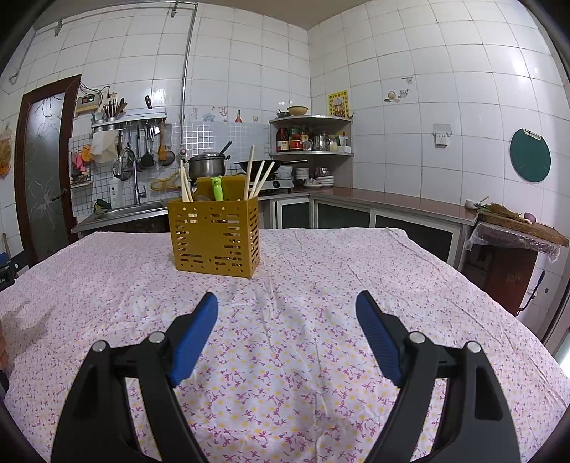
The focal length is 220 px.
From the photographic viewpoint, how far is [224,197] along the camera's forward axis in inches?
16.01

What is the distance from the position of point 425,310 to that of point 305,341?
6.92 inches

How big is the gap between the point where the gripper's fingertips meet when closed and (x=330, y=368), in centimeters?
11.1

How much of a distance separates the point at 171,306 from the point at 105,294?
143 mm

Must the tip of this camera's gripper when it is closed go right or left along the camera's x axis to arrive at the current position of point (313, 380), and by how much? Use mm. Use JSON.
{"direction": "right", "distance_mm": 24}

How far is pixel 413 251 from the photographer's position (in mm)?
439

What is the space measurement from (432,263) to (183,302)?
45.7cm

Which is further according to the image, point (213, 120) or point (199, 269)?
point (213, 120)

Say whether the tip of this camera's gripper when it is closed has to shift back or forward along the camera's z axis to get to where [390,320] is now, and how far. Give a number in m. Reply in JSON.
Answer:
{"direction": "back", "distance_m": 0.048}

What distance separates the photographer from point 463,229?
0.731 m

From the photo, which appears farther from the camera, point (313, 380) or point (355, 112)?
point (355, 112)

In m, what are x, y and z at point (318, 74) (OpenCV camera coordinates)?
(0.349, -1.723, 1.878)

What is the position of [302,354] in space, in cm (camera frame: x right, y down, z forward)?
(1.7, 12.3, 19.9)

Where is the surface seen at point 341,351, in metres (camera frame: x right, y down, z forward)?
(0.057, 0.121, 0.199)

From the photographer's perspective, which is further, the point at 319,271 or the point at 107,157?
the point at 107,157

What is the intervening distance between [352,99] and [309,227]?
126.1cm

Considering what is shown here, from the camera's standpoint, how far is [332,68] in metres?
1.714

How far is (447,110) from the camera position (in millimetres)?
1027

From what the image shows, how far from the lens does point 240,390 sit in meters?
0.154

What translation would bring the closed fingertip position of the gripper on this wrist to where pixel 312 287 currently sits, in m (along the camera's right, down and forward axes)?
(0.040, 0.045, 0.196)

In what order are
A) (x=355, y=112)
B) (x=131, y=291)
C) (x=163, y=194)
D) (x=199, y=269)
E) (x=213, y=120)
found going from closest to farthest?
(x=131, y=291)
(x=199, y=269)
(x=163, y=194)
(x=213, y=120)
(x=355, y=112)

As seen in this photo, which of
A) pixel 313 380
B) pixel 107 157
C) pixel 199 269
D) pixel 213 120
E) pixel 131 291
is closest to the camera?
pixel 313 380

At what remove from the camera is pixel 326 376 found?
0.556ft

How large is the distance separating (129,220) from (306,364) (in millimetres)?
1066

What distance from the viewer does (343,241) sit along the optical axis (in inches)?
20.60

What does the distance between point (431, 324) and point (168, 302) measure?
36.3cm

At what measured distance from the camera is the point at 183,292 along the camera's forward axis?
0.307 metres
